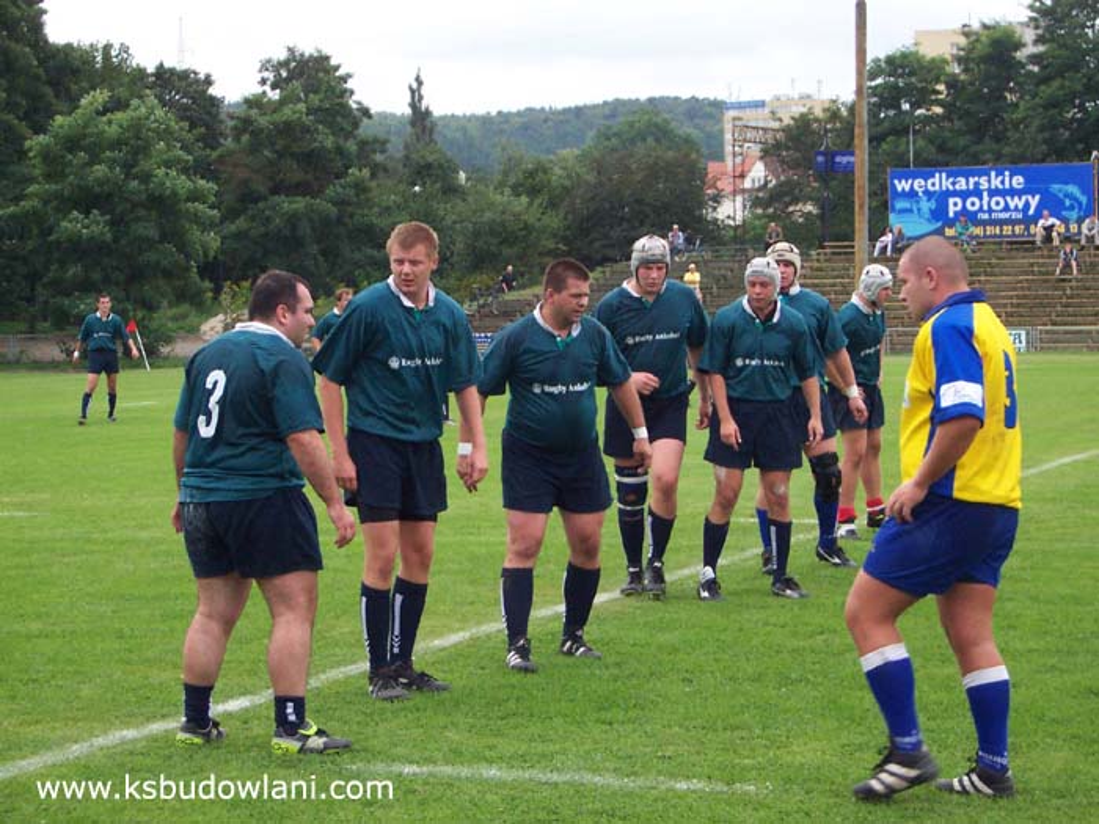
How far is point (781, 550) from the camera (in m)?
14.988
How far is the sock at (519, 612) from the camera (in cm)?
1207.0
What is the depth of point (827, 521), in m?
16.633
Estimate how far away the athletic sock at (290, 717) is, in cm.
990.0
